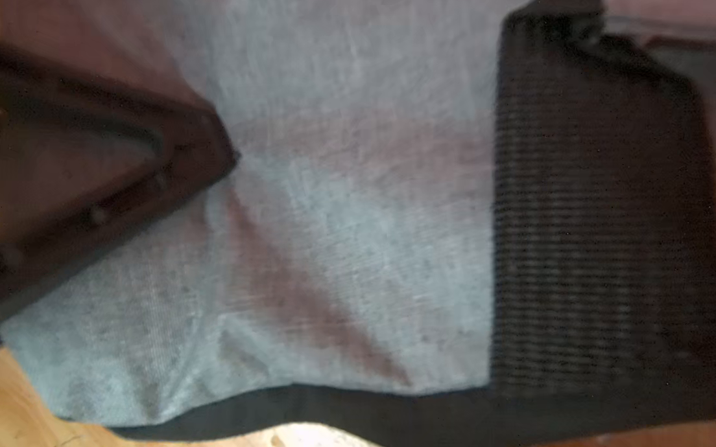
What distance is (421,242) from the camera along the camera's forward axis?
7.8 cm

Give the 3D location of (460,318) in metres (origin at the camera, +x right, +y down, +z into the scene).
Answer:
(0.019, 0.016, 0.077)

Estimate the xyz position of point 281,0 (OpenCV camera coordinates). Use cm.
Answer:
(-1.4, -4.1, 9.4)

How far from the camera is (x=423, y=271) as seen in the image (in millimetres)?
78

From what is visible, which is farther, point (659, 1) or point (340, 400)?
point (340, 400)

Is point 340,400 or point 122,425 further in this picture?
point 122,425

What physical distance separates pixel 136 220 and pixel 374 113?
0.048 meters

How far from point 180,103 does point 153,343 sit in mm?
48

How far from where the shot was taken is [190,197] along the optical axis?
0.094 m

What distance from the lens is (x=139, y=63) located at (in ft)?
0.350

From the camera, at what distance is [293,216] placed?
89mm

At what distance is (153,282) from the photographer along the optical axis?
0.098 m

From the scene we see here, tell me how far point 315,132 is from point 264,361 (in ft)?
0.146

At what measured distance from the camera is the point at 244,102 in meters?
0.096

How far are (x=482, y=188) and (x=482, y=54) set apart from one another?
0.075 feet

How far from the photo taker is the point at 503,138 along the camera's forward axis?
7.1cm

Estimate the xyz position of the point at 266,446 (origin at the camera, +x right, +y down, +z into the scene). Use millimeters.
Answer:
(-25, 60, 126)

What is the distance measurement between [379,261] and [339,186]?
15mm

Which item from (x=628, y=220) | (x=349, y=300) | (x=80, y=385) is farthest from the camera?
(x=80, y=385)

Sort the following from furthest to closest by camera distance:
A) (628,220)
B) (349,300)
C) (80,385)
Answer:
(80,385) → (349,300) → (628,220)

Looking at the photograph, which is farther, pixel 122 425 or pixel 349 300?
pixel 122 425

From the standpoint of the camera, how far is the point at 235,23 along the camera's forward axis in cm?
9.8

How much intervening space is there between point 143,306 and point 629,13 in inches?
4.14
